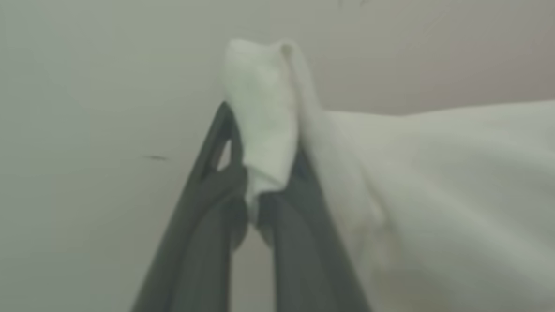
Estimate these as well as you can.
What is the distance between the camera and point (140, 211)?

Around 308mm.

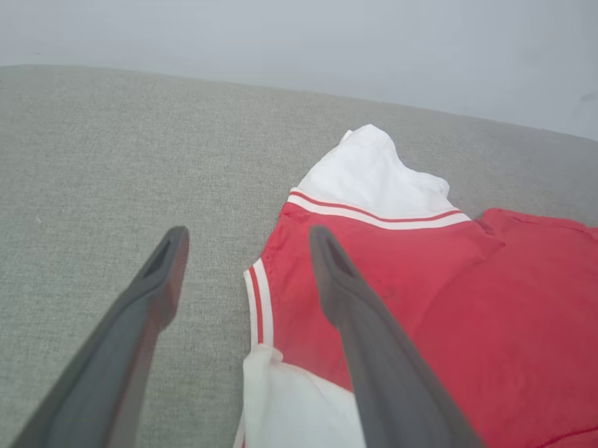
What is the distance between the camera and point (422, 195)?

Around 306mm.

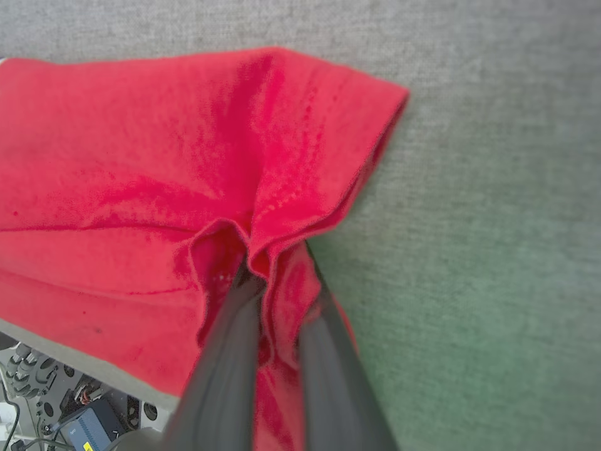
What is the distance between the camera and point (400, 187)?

Around 81mm.

